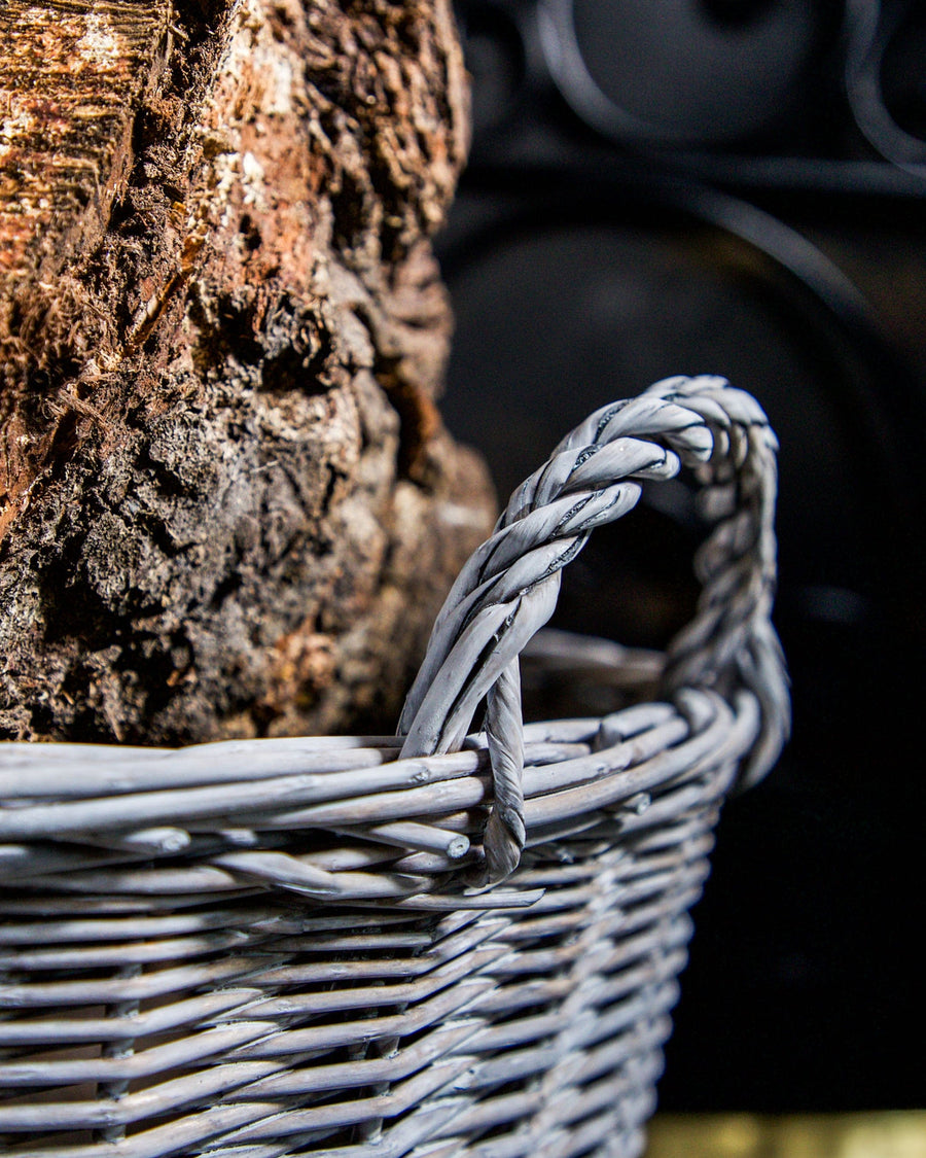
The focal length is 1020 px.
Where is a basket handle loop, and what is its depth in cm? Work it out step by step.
Location: (562, 533)
Edge pixels: (419, 756), (767, 418)
Span in pixels = sqrt((767 - 419)**2 + (756 - 418)**2) = 485 px
Real span ~ 12.5 cm
Distance from the camera = focal length * real span / span in pixels = 1020 * 12.5 / 485 = 26.3 cm
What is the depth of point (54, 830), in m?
0.212
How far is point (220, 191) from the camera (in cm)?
32.8
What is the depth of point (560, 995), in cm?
30.0
